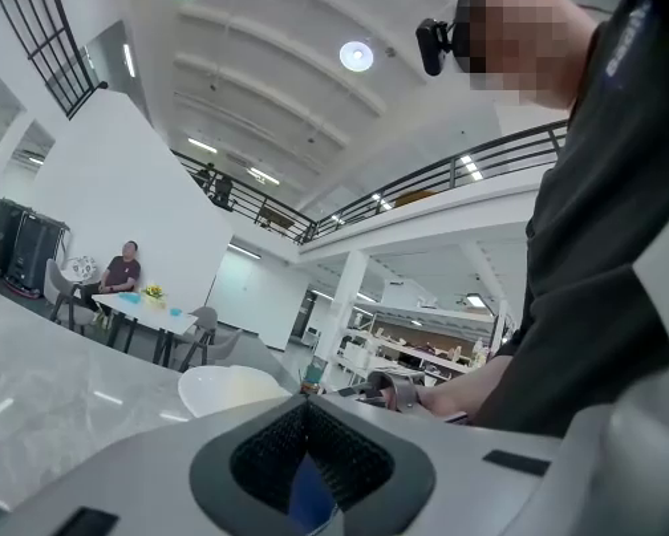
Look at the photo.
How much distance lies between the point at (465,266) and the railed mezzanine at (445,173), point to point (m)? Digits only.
1.38
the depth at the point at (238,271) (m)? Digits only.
5.07
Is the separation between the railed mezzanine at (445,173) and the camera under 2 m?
no
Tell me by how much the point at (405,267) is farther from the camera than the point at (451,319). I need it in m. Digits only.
2.04
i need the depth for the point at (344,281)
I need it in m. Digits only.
3.01
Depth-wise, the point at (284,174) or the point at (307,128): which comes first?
point at (307,128)
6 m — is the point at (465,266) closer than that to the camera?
yes
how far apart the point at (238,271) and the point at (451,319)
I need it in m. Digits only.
5.00
